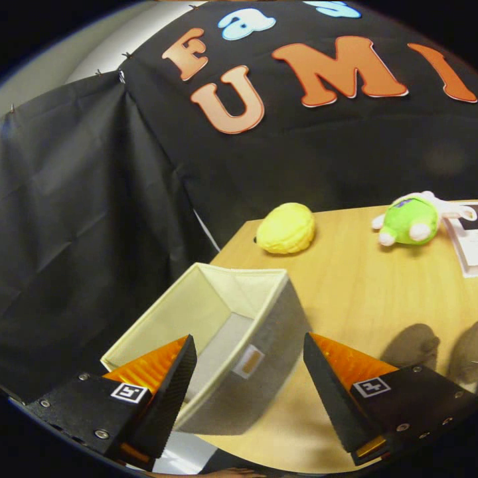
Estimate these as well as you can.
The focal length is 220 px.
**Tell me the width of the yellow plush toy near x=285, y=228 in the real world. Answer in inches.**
6.0 inches

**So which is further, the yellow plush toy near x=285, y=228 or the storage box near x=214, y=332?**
the yellow plush toy

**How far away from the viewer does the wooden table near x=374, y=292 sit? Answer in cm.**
34.7 centimeters

